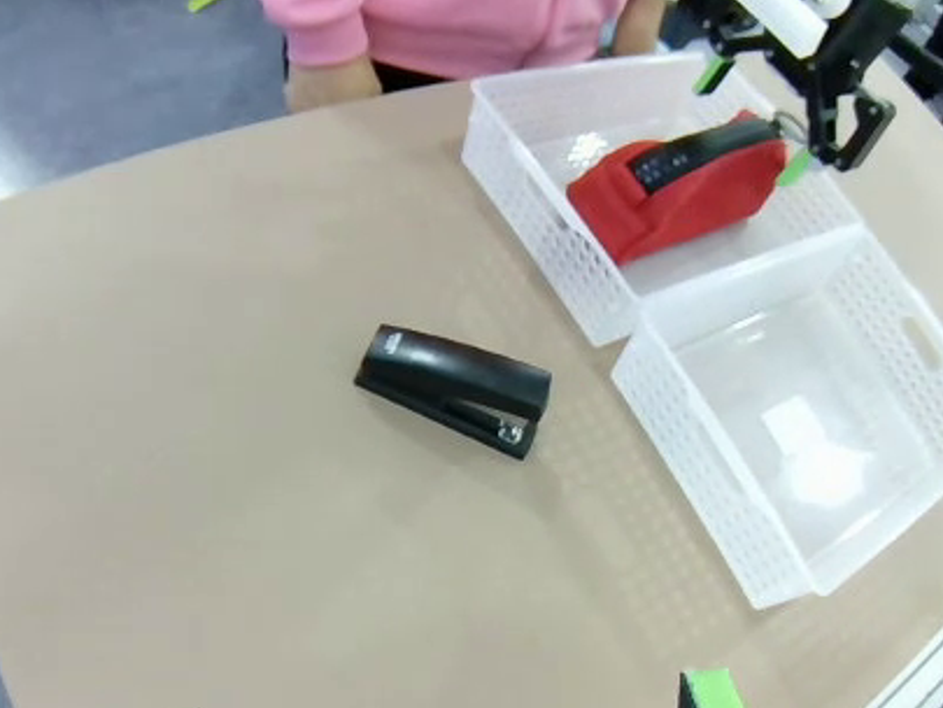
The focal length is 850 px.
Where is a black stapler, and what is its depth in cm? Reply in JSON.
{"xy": [483, 394], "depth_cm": 49.6}
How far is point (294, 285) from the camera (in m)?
0.558
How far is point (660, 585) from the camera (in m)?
0.517
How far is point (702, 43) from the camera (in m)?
1.671
